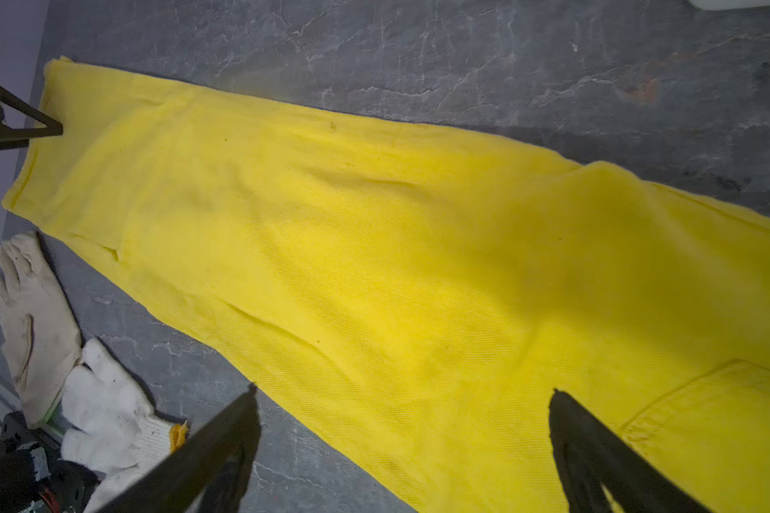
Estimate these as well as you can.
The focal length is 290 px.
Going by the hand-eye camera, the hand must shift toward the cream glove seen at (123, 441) down.
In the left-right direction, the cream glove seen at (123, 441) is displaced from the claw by 28.3 cm to the left.
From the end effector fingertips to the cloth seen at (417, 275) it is 10.9 cm.
